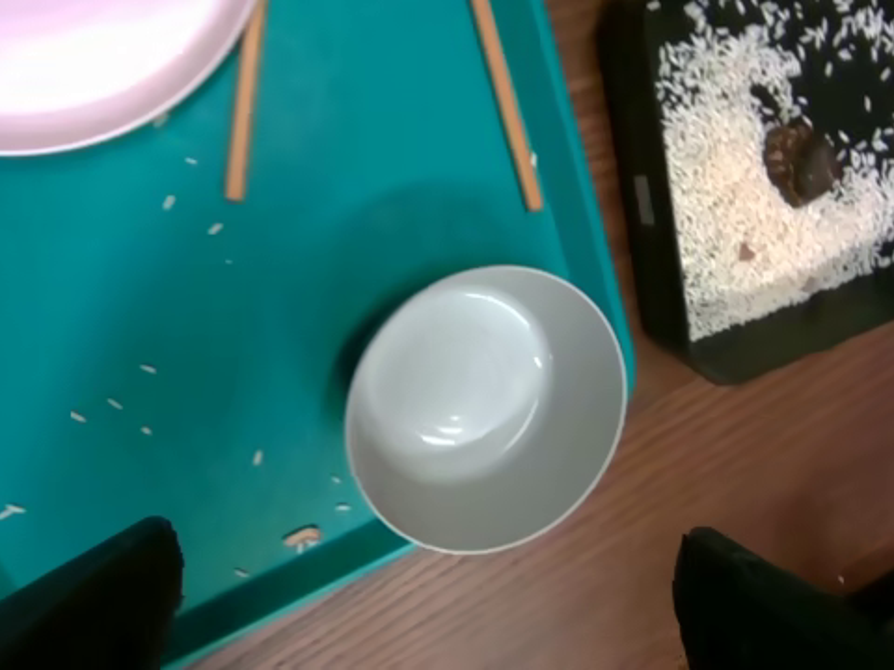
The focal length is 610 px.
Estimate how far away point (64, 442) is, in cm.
23.9
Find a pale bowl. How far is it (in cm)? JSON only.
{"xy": [483, 410], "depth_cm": 28.9}
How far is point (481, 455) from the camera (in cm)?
29.1
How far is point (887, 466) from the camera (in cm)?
38.8
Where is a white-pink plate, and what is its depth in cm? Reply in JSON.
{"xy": [19, 67], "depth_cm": 20.7}
